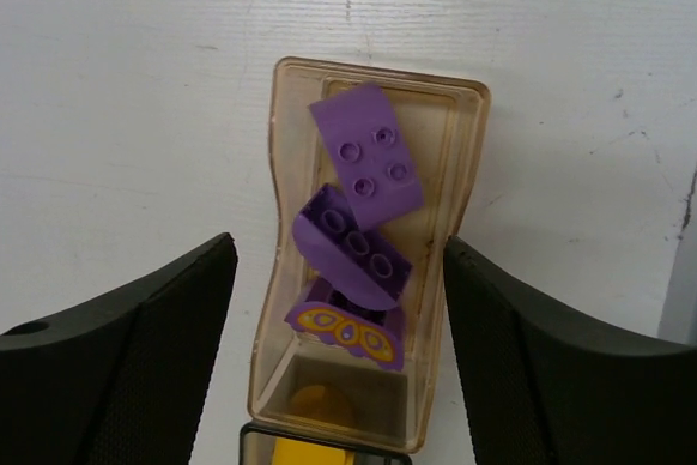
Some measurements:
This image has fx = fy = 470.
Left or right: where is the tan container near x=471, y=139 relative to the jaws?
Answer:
right
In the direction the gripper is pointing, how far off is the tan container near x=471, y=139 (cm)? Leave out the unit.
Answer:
8.3
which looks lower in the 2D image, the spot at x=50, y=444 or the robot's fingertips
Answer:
the spot at x=50, y=444
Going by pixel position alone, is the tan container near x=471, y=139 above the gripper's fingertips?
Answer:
yes
